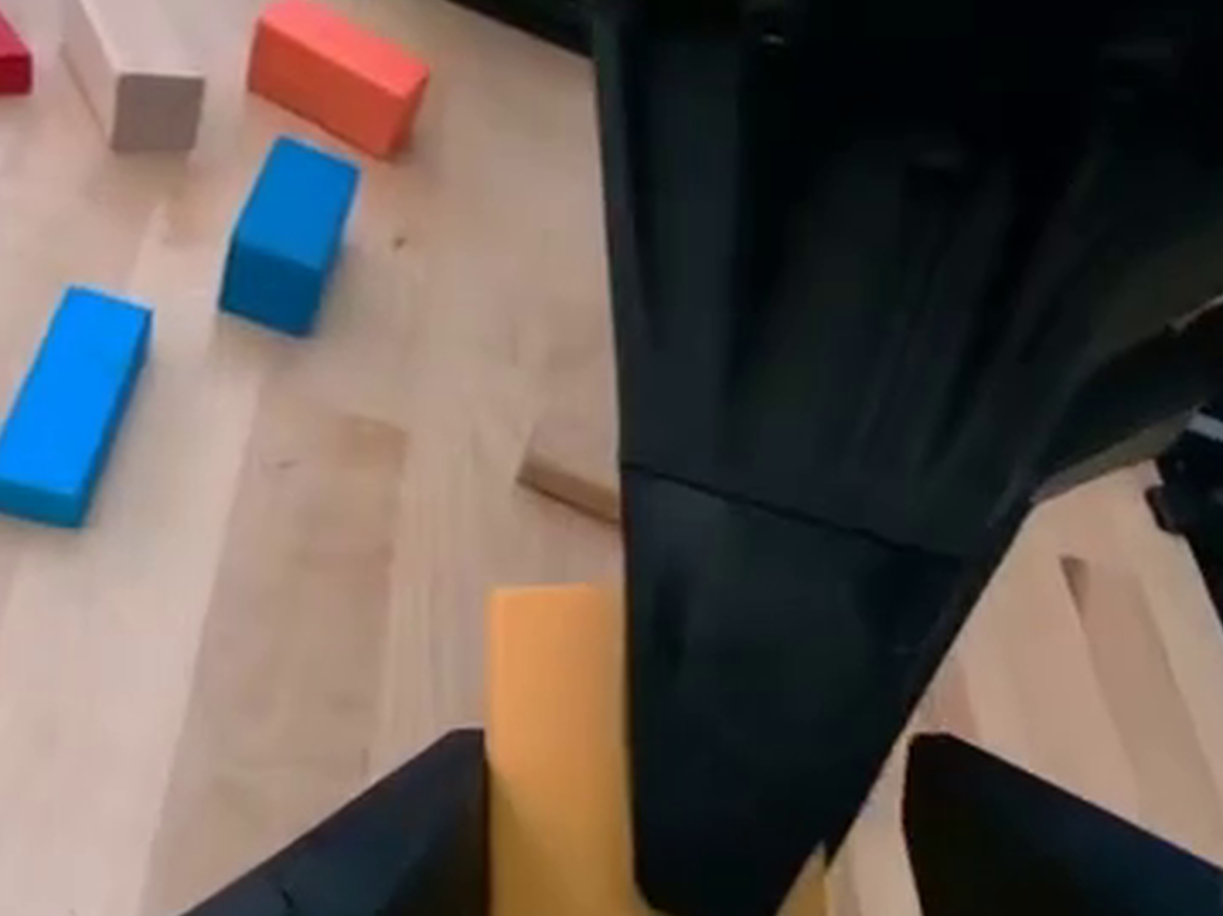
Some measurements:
Operator: If this image were shown on a transparent display and viewed from its back, is the blue brick seen at (66, 413) to the left or right of the orange block seen at (332, 69)?
Robot: right
Operator: Which direction, right or left, would you tug the orange block seen at (332, 69) to get it nearer the middle of the image?
Robot: right
Operator: Moving the blue brick seen at (66, 413) the least distance sideways to touch a side border, which border, left or right, would it touch?
Robot: left
